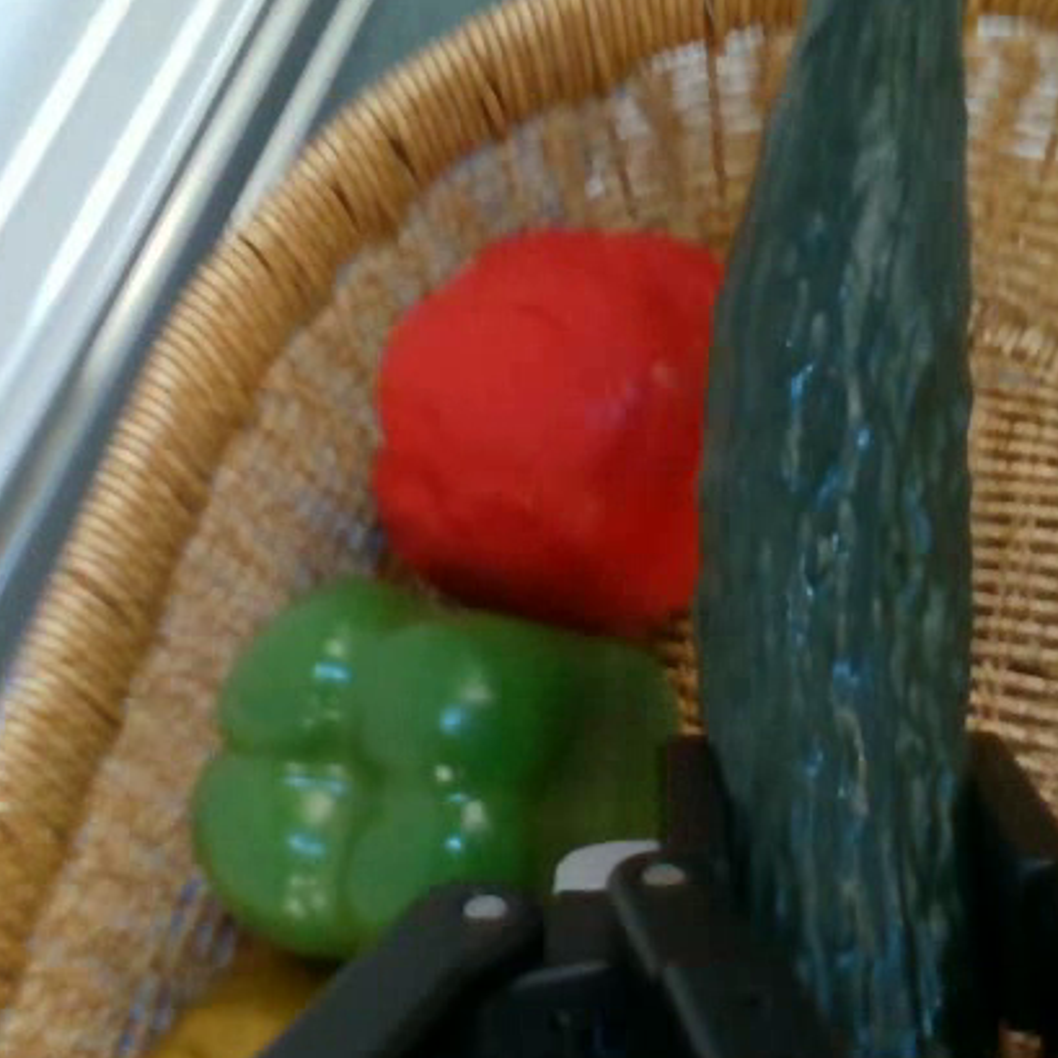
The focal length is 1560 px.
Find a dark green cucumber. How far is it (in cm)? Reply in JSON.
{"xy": [834, 591], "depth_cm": 15.5}
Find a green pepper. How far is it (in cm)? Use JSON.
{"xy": [415, 746], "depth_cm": 24.1}
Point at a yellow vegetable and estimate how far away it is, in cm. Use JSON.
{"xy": [252, 1004], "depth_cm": 25.7}
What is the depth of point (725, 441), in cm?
16.7
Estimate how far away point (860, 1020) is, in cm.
14.7
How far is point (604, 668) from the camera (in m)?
0.264
